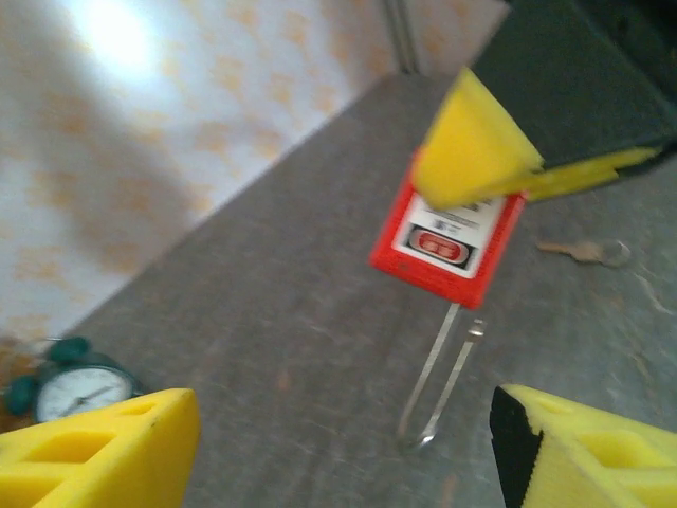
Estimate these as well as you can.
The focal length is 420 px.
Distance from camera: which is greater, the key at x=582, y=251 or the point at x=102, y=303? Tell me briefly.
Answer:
The point at x=102, y=303, I'd say.
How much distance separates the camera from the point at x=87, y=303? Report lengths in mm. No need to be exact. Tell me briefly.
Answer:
It's roughly 579 millimetres from the lens.
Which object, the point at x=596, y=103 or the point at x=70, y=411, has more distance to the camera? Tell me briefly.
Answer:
Looks like the point at x=70, y=411.
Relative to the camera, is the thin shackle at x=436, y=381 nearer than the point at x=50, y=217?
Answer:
yep
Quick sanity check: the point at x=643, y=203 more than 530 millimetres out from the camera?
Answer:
nope
